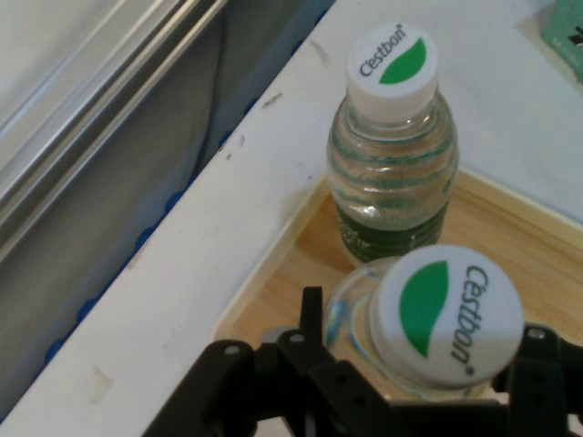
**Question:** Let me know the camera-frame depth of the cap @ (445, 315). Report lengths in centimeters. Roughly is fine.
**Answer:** 14

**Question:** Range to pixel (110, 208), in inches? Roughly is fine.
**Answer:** 24

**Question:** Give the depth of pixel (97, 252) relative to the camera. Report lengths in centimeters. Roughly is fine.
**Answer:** 61

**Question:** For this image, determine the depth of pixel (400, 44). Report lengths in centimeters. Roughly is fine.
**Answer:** 20

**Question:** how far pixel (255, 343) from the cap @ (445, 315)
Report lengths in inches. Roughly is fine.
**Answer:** 9

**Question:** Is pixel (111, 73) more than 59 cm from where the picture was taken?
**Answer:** no

